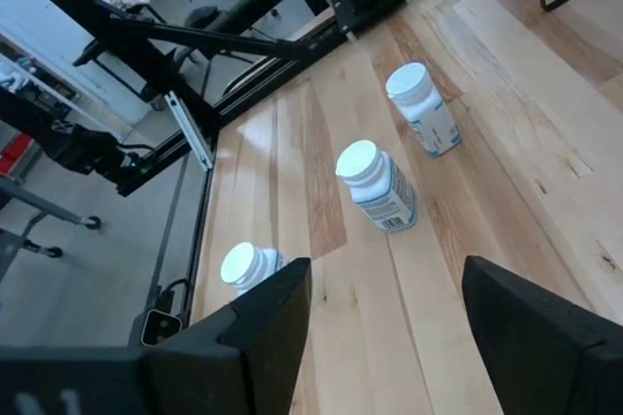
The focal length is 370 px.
Q1. How far would my fingertips travel in a straight line to get to the chunky white bottle located at 381,190?
(A) 10.8cm
(B) 21.1cm
A1. (B)

Q2. Advance the TCP 41cm along its approach direction: would it remain short of the small white-capped bottle located at 253,263?
(A) Yes
(B) No
A2. (B)

Q3. In which direction and by how much should the end effector translate sideways to align with the small white-capped bottle located at 253,263?
(A) right 9.7cm
(B) left 9.7cm
A3. (B)

